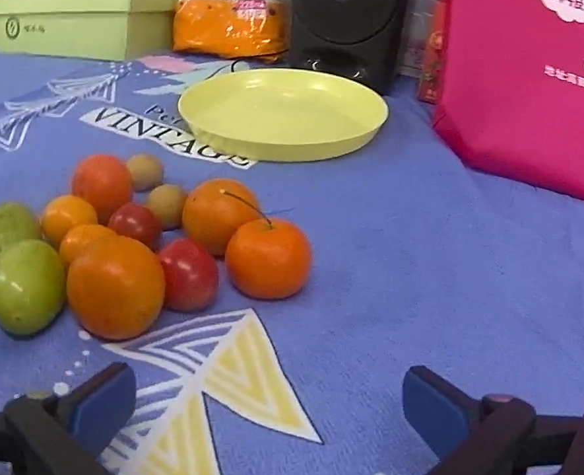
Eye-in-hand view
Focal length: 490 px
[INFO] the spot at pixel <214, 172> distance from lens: 0.368 metres.
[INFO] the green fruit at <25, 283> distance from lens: 0.201 metres.
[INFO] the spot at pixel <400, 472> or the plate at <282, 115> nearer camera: The spot at pixel <400, 472>.
